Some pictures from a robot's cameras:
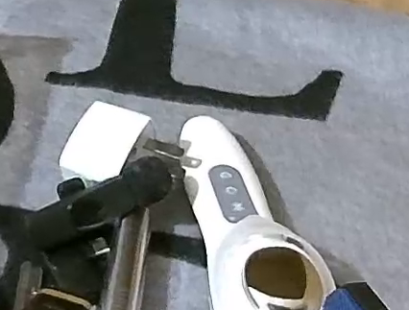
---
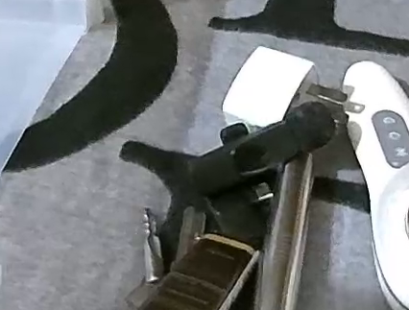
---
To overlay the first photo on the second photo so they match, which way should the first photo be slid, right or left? right
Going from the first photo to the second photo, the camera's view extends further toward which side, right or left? left
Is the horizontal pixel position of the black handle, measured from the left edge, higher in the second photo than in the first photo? yes
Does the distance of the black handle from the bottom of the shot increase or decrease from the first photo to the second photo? increase
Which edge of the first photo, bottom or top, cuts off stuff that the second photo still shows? bottom
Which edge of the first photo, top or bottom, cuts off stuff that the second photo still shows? bottom
